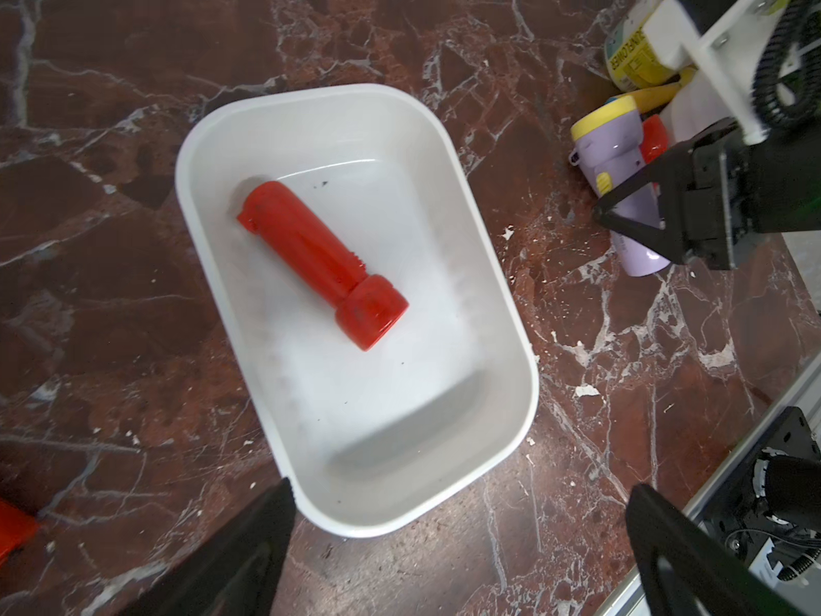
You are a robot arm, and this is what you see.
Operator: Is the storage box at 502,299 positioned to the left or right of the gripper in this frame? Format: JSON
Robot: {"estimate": "right"}
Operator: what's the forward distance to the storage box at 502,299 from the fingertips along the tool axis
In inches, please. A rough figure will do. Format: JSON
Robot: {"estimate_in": 6}
